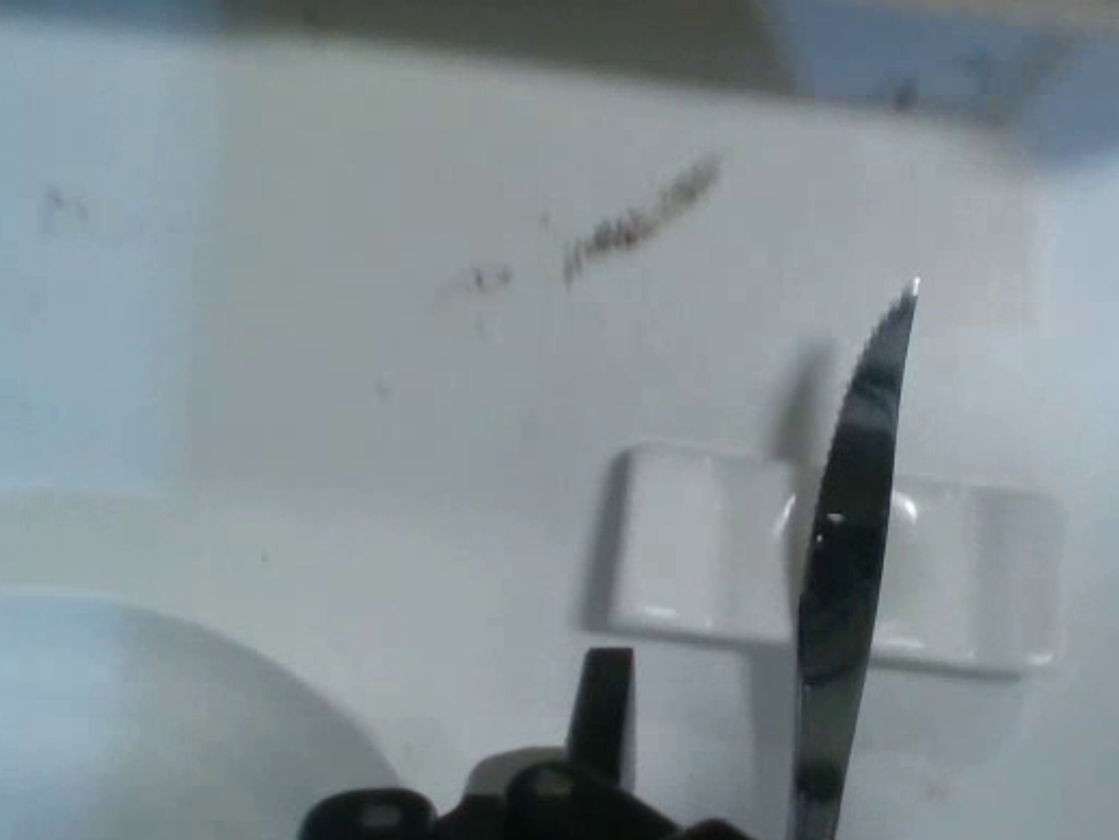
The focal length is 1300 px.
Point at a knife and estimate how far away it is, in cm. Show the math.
Position in the image: (847, 543)
Edge pixels: (803, 570), (880, 581)
Size in the image = √((880 − 803)² + (581 − 570)²) = 78 px
Real size ≈ 1.6 cm
Depth = focal length × real size / size in the image = 1300 × 1.6 / 78 = 26.7 cm
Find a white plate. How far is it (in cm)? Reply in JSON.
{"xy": [137, 778], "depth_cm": 26.8}
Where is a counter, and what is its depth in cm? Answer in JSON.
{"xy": [614, 225], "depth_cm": 29.6}
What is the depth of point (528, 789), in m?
0.128
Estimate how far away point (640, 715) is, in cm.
28.6
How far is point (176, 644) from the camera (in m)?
0.254
